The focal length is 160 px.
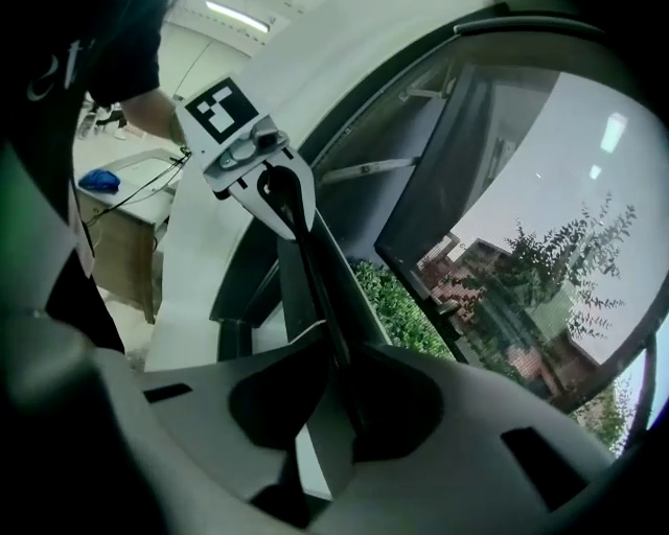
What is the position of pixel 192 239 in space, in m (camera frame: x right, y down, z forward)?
(-0.463, -0.079, 0.409)

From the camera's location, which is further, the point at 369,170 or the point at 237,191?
the point at 369,170

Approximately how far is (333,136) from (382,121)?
12.7 cm

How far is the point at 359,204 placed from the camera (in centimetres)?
49.4

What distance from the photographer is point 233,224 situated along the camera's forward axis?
42.9 centimetres

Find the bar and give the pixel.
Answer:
(313, 261)

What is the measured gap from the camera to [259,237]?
1.535 ft

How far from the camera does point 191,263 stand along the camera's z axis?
0.460m

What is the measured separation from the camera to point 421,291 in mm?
398

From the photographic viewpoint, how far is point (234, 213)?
40.8 centimetres

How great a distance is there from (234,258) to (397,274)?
54.6 centimetres

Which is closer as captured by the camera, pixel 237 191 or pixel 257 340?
pixel 237 191

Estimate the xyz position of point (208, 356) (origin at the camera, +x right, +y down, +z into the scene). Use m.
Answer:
(-0.552, 0.405, 0.520)

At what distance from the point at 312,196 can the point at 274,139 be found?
78mm

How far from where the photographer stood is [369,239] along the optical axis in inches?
25.78

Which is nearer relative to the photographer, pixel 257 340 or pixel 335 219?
pixel 335 219

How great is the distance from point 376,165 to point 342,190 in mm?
119

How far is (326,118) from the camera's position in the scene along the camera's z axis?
0.298 meters
